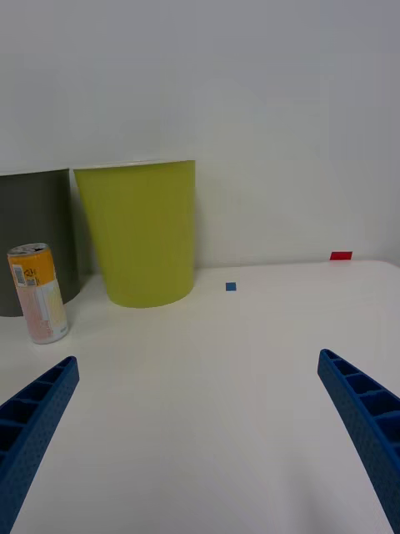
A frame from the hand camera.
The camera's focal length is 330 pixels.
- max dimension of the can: 13.9 cm.
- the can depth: 42.1 cm.
